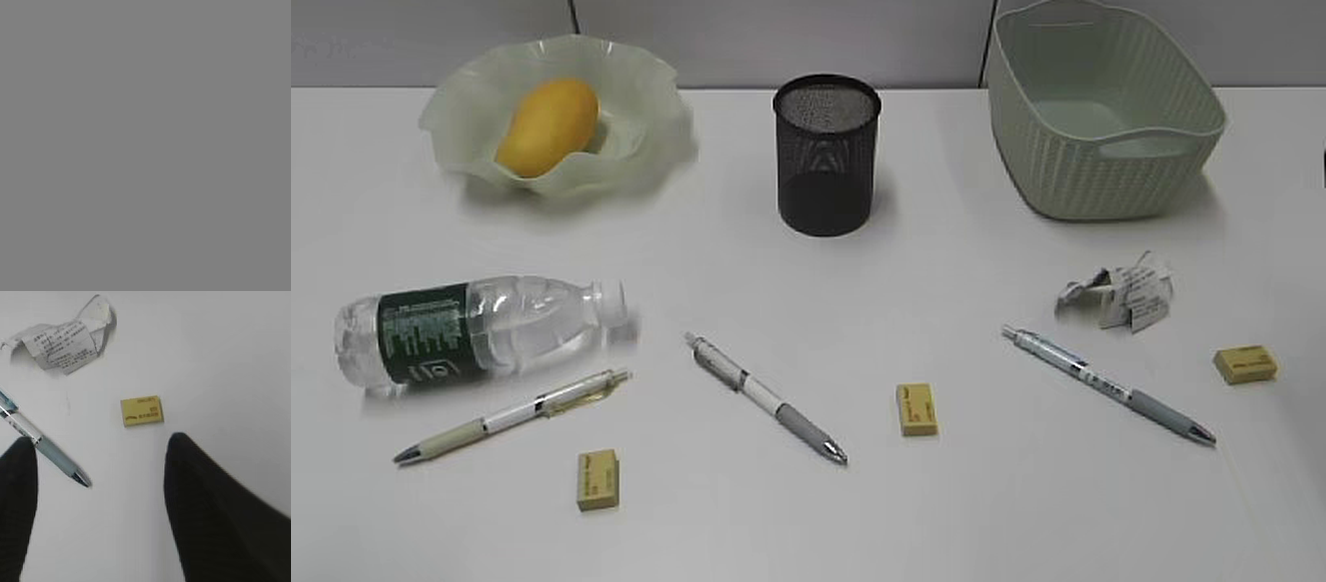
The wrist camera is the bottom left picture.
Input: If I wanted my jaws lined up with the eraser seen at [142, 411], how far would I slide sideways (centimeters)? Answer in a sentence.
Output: Centering the tool tip on the eraser seen at [142, 411] calls for a sideways translation of 3.6 centimeters right.
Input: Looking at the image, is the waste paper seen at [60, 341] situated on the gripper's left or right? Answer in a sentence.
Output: To center on the waste paper seen at [60, 341], the arm must translate left.
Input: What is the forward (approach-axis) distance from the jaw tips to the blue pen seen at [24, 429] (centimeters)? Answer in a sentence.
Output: For the fingertips to be even with the blue pen seen at [24, 429], the arm must advance 16.9 centimeters.
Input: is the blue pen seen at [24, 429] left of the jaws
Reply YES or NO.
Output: YES
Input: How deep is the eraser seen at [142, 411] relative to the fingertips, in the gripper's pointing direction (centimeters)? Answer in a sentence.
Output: Depth-wise, along the approach, the eraser seen at [142, 411] lies in front of the fingers by 17.1 centimeters.
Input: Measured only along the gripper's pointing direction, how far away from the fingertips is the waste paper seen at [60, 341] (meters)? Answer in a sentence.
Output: Projected onto the approach axis, the distance from the fingertips to the waste paper seen at [60, 341] comes to 0.184 meters.
